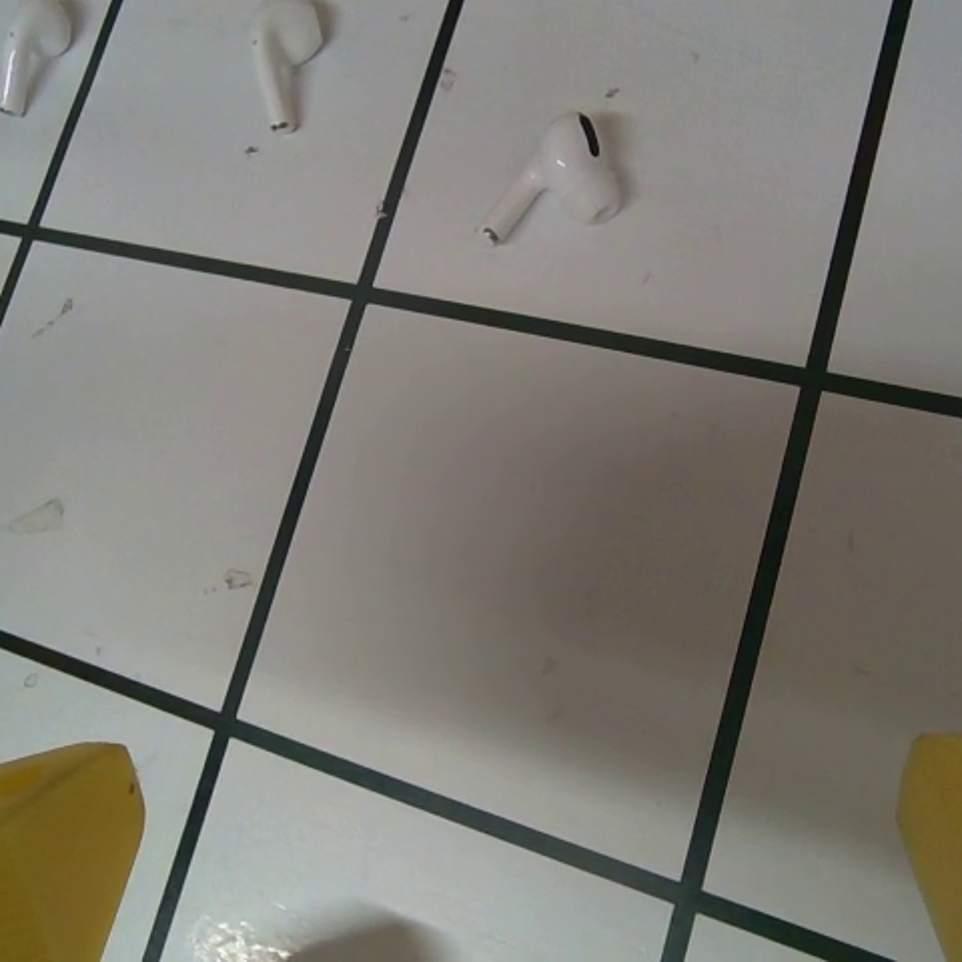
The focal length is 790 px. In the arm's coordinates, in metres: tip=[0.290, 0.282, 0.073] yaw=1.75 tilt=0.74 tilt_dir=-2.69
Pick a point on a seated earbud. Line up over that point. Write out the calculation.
Seated earbud: at (570, 169)
Going straight down, the gripper lands at: (592, 743)
Error right in the picture ≈ 0.003 m
Error up in the picture ≈ 0.115 m
Picture right, in the arm's axes = (cos(yaw), sin(yaw)) = (cos(1.75), sin(1.75)) = (-0.178, 0.984)
Picture up, in the arm's axes = (-sin(yaw), cos(yaw)) = (-0.984, -0.178)
Move = error right × picture right + error up × picture up = 0.003 × (-0.178, 0.984) + 0.115 × (-0.984, -0.178) = (-0.114, -0.018) m
New position = tip + move = (0.290, 0.282) + (-0.114, -0.018) = (0.176, 0.264) m
Distance to move = √((-0.114)² + (-0.018)²) = 0.115 m
Lined up already (within 0.02 m)? 0.115 ≥ 0.02, so no
